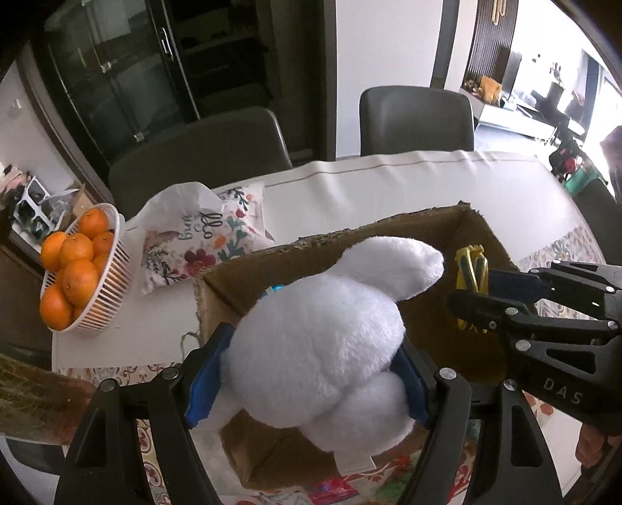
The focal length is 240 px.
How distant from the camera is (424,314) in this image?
0.264 metres

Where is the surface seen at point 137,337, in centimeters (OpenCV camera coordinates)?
(-25.9, 11.1, 28.2)

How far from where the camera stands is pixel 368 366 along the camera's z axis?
77 millimetres

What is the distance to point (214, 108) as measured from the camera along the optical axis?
1173 mm

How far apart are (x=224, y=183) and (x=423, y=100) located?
49.4 cm

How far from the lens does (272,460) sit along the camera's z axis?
13.7cm

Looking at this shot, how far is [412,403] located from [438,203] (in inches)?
15.36

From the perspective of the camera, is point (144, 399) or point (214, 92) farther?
point (214, 92)

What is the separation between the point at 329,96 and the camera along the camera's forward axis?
3.330 ft

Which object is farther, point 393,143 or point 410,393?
point 393,143

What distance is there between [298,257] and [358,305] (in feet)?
0.299

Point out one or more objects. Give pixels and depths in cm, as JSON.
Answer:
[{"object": "floral cushion", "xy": [202, 241], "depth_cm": 28.6}, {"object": "white plush toy", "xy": [323, 334], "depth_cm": 7.8}, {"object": "white bag", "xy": [175, 198], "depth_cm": 26.0}, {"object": "open cardboard box", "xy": [412, 225], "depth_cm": 17.4}, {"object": "table", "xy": [389, 182], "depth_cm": 39.4}]

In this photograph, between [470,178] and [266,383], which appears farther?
[470,178]

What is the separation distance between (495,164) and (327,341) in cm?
65.5

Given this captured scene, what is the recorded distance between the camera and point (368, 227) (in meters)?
0.166

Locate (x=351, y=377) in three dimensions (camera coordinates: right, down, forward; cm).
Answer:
(1.5, 3.9, 7.5)

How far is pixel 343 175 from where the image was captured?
1.330 feet

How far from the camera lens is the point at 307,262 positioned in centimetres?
17.8
